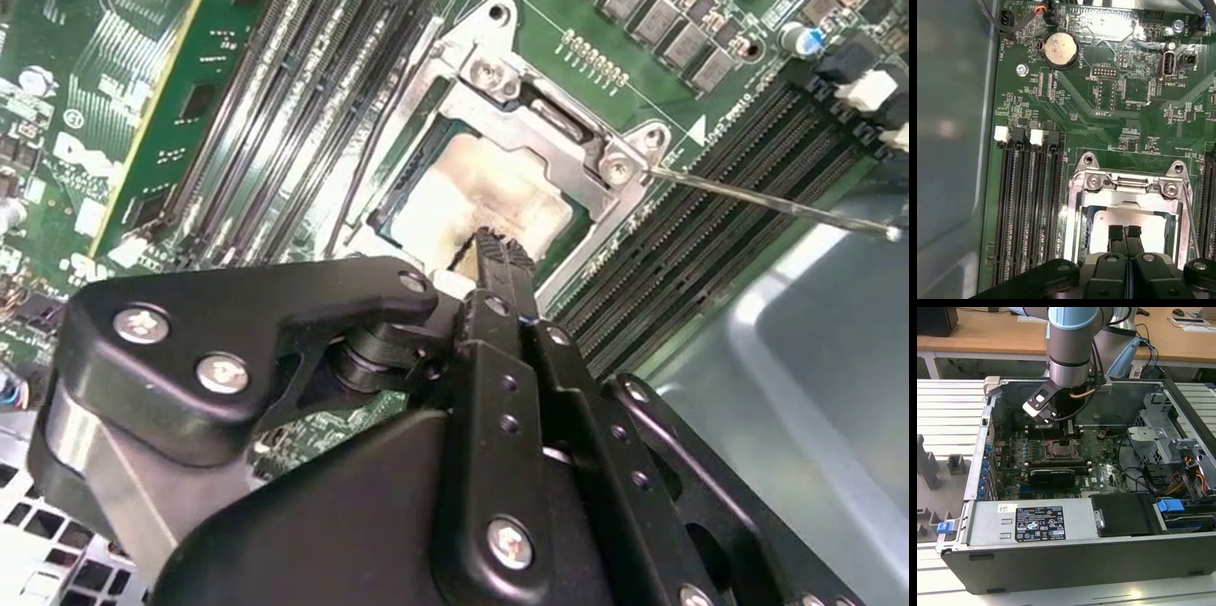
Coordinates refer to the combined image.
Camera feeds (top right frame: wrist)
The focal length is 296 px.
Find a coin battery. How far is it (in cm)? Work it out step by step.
Position in the image: (1060, 49)
Edges: (1048, 35), (1072, 64)
Size in pixels = sqrt((1072 - 1048)**2 + (64 - 35)**2) = 38 px
Physical size ~ 2.3 cm
Distance = focal length * physical size / size in pixels = 296 * 2.3 / 38 = 17.9 cm
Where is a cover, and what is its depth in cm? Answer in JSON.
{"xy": [1125, 183], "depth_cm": 17.6}
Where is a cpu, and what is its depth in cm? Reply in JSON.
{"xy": [1096, 228], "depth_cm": 17.4}
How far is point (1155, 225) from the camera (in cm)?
17.3
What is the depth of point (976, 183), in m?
0.18
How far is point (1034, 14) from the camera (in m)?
0.16
